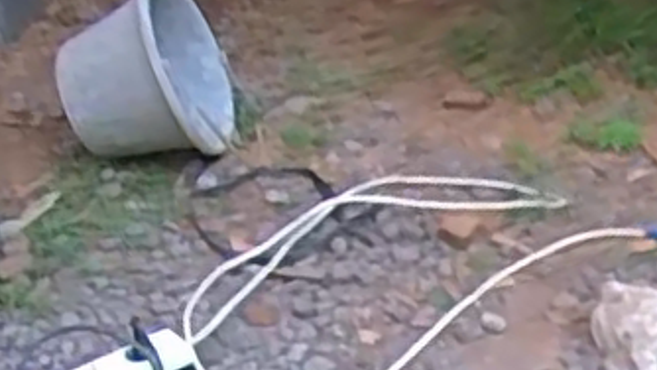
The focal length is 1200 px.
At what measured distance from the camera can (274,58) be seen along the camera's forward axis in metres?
2.077

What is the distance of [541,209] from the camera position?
1712 millimetres

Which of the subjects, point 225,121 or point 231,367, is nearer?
point 231,367

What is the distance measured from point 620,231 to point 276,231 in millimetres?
473

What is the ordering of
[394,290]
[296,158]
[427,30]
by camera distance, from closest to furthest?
[394,290], [296,158], [427,30]

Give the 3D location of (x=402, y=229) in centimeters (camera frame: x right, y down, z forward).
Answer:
(10.4, 6.2, 169.9)

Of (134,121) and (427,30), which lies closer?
(134,121)

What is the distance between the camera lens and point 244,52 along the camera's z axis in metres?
2.118

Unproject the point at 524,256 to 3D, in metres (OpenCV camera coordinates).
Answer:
(0.265, 0.097, 1.642)

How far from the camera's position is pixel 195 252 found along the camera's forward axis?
1.615 m

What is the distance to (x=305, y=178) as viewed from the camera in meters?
1.800

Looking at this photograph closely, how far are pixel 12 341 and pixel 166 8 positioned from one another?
1.931 feet

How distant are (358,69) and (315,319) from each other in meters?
0.656

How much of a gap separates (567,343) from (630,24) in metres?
0.822

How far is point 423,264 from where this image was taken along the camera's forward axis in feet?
5.360

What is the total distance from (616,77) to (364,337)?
0.763 m

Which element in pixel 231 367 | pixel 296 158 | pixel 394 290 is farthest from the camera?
pixel 296 158

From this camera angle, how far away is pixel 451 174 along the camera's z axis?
1.812 m

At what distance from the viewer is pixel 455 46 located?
2149 millimetres

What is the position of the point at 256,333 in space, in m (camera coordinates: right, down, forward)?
(-0.089, 0.184, 1.486)

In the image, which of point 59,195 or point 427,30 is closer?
point 59,195

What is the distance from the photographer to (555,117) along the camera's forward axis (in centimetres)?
193.6

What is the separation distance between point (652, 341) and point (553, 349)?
0.134 m
